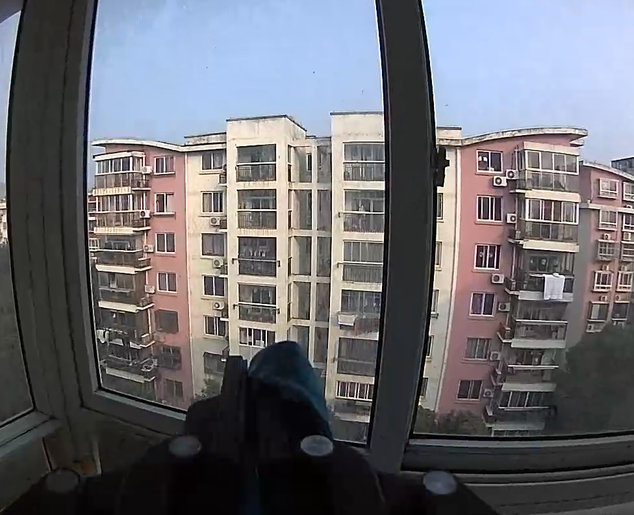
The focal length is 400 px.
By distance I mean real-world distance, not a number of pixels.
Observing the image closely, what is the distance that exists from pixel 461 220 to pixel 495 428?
0.365 m

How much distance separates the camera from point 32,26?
552mm

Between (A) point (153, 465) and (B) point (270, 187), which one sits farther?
(B) point (270, 187)

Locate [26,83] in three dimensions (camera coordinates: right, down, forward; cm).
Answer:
(-55.3, -35.2, 57.4)

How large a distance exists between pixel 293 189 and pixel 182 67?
0.284 metres

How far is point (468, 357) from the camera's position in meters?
0.597

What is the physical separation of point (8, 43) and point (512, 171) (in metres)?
0.949

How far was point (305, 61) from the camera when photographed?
0.551 meters

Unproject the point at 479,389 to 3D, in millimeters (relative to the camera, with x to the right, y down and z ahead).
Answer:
(277, 215, 601)

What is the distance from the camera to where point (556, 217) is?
53.2cm

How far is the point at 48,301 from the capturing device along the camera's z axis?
2.176 ft

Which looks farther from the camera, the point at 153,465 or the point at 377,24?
the point at 377,24

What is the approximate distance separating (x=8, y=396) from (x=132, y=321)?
0.356 m

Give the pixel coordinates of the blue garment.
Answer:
[289, 369]

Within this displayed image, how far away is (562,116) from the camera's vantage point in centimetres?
49.9

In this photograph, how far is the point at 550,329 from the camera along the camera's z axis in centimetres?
56.2

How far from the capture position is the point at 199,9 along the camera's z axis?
562mm

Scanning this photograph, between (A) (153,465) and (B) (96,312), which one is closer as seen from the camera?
(A) (153,465)
